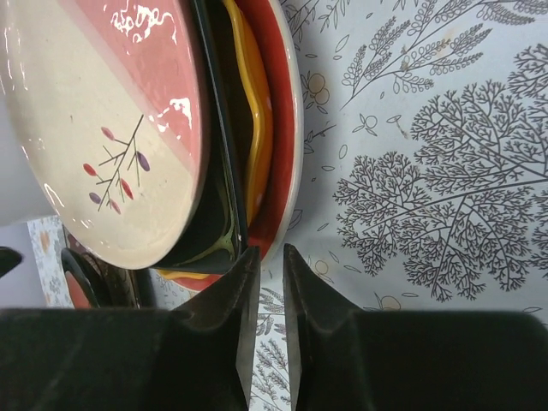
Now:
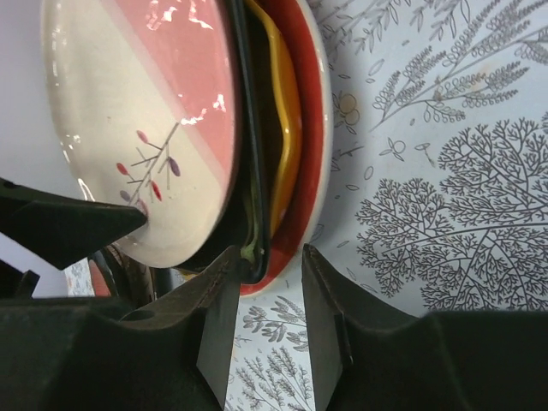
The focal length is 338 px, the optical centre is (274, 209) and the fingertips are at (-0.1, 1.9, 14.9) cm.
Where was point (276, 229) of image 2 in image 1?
[253, 217]
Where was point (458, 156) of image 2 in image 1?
[430, 125]
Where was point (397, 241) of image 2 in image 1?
[377, 218]
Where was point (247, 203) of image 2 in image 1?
[221, 191]
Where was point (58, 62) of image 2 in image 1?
[12, 63]
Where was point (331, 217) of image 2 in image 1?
[309, 200]
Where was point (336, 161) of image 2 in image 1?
[310, 143]
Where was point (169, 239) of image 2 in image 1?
[143, 238]
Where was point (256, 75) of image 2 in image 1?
[221, 60]
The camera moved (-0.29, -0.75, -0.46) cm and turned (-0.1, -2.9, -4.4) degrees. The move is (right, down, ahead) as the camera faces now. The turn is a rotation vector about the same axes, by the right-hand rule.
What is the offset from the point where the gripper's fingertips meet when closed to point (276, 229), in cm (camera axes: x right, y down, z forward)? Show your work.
Same point in image 1: (253, 217)
Lens distortion: small
With the camera's turn undone = (253, 217) rotated by (0.1, 2.9, 4.4) degrees = (270, 215)
Disparity in y = 215 - 229 = -14 px
Pixels from centre = 215 - 209 = 6 px
Depth = (focal length * move down - pixels from centre * move ahead) / disparity = (338 * (-0.75) - 6 * (-0.46)) / (-14) = (-253.5 - (-2.76)) / (-14) = -250.74 / (-14) = 17.9 cm
Right of the camera = (x - centre x) * depth / focal length = (276 - 274) * 17.9 / 338 = 0.1 cm
Down from the camera = (y - centre y) * depth / focal length = (229 - 209) * 17.9 / 338 = 1.1 cm
Offset = (right, down, depth) - fingertips = (0.1, 1.1, 17.9) - (-0.1, 1.9, 14.9) = (0.2, -0.8, 3.0) cm
Would the fingertips close on that exact spot? no
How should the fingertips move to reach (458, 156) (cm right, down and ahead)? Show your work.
Same point in image 1: (430, 125)
Lens distortion: small
With the camera's turn undone = (430, 125) rotated by (0.1, 2.9, 4.4) degrees = (458, 135)
Disparity in y = 135 - 156 = -21 px
Pixels from centre = 135 - 209 = -74 px
Depth = (focal length * move down - pixels from centre * move ahead) / disparity = (338 * (-0.75) - (-74) * (-0.46)) / (-21) = (-253.5 - 34.04) / (-21) = -287.54 / (-21) = 13.7 cm
Right of the camera ~ 7.6 cm
Down from the camera ~ -2.2 cm
Offset = (right, down, depth) - fingertips = (7.6, -2.2, 13.7) - (-0.1, 1.9, 14.9) = (7.7, -4.1, -1.2) cm
Would the fingertips close on that exact spot? no
